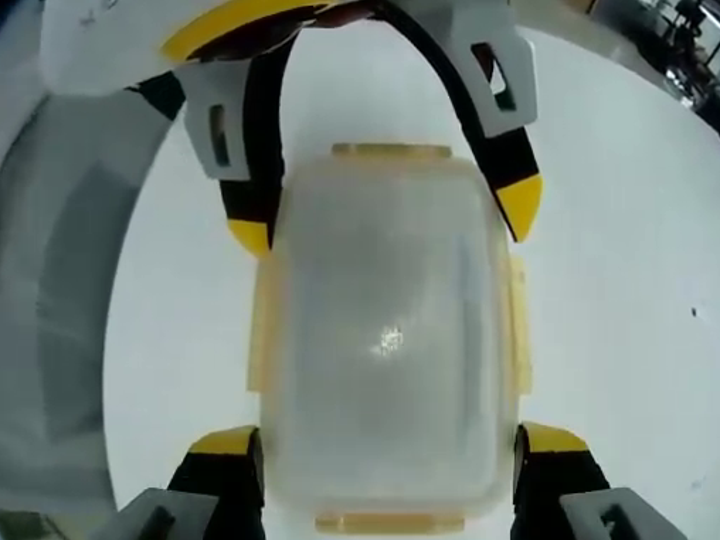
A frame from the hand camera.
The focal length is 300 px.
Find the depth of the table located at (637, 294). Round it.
0.18 m
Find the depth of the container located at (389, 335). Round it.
0.14 m
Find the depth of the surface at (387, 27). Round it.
0.32 m
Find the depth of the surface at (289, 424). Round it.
0.13 m
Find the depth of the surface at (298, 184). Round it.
0.17 m
